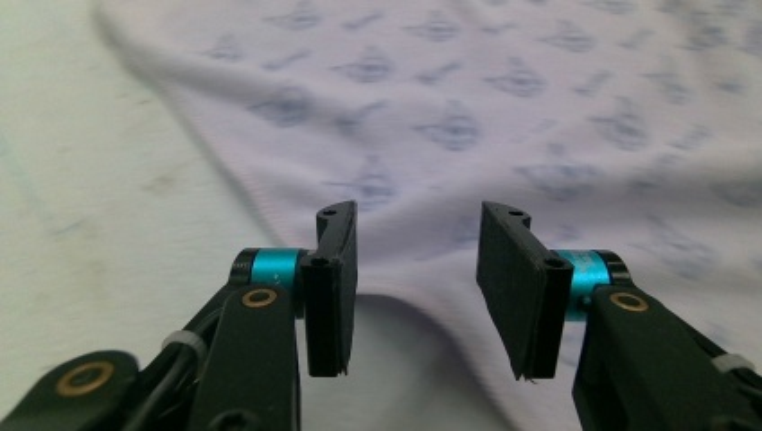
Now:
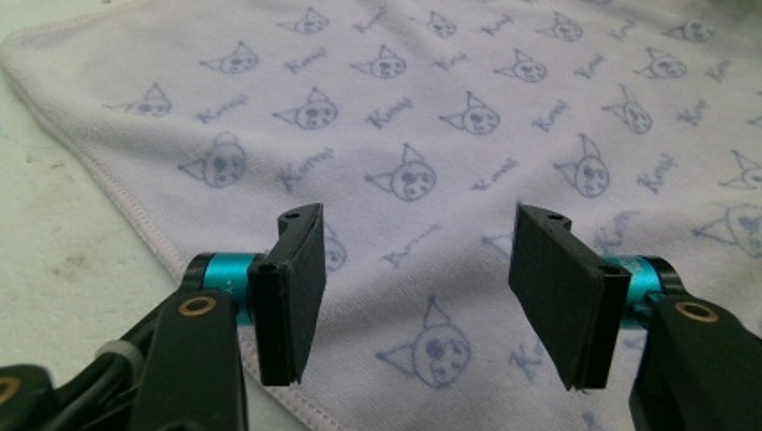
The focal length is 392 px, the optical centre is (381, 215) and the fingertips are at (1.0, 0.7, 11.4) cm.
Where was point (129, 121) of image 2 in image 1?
[206, 66]
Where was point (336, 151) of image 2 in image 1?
[388, 103]
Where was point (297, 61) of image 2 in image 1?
[355, 22]
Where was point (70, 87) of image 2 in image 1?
[154, 33]
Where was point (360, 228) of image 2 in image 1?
[408, 170]
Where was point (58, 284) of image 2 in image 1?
[149, 199]
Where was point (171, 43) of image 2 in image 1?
[241, 0]
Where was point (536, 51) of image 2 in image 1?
[583, 22]
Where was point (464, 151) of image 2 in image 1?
[505, 110]
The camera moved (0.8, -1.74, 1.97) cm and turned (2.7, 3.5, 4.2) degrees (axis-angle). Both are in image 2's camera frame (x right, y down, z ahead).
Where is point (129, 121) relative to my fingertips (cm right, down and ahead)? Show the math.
In image 1: (206, 66)
Lens distortion: small
With the camera's turn undone = (206, 66) rotated by (-2.7, -3.5, -4.2) degrees = (170, 97)
Parallax in x = 170 - 129 = 41 px
Pixels from centre = 170 - 381 = -211 px
Depth = (focal length × move right - pixels from centre × move ahead) / parallax = (392 × 0.8 - (-211) × 1.97) / 41 = (313.6 - (-415.67)) / 41 = 729.27 / 41 = 17.8 cm
Right of the camera ≈ -11.6 cm
Down from the camera ≈ -4.3 cm
From the fingertips = (right, down, depth) - fingertips = (-11.6, -4.3, 17.8) - (1.0, 0.7, 11.4) = (-12.6, -5.0, 6.4) cm
If I closed now, would that point be between the fingertips? no
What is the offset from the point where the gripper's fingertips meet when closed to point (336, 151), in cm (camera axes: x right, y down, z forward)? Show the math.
In image 1: (388, 103)
Lens distortion: small
With the camera's turn undone = (388, 103) rotated by (-2.7, -3.5, -4.2) degrees = (357, 123)
Parallax in y = 123 - 151 = -28 px
Pixels from centre = 123 - 215 = -92 px
Depth = (focal length × move down - pixels from centre × move ahead) / parallax = (392 × (-1.74) - (-92) × 1.97) / (-28) = (-682.08 - (-181.24)) / (-28) = -500.84 / (-28) = 17.9 cm
Right of the camera = (x - centre x) × depth / focal length = (336 - 381) × 17.9 / 392 = -2.1 cm
Down from the camera = (y - centre y) × depth / focal length = (151 - 215) × 17.9 / 392 = -2.9 cm
From the fingertips = (right, down, depth) - fingertips = (-2.1, -2.9, 17.9) - (1.0, 0.7, 11.4) = (-3.1, -3.6, 6.5) cm
If I closed now, would that point be between the fingertips? no
